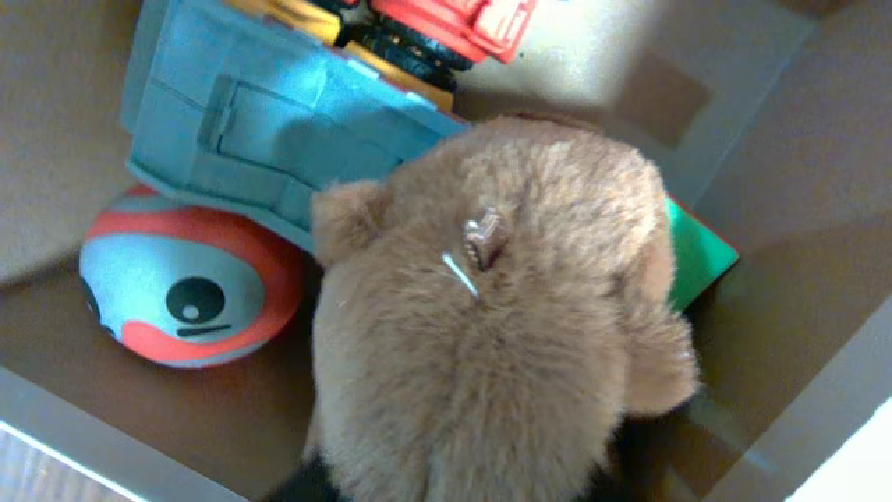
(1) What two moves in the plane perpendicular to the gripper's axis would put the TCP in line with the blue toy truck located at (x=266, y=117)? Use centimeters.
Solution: left: 3.9 centimeters / up: 5.5 centimeters
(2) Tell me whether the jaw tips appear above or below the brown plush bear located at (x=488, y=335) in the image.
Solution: below
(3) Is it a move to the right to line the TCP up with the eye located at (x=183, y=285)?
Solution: no
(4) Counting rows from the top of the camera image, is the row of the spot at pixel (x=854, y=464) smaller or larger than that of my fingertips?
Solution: larger
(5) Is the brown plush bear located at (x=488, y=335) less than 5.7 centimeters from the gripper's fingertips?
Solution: yes
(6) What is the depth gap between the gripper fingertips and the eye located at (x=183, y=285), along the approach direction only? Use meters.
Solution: 0.028 meters
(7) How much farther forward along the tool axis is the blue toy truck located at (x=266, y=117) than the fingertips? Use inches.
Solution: 1.2 inches
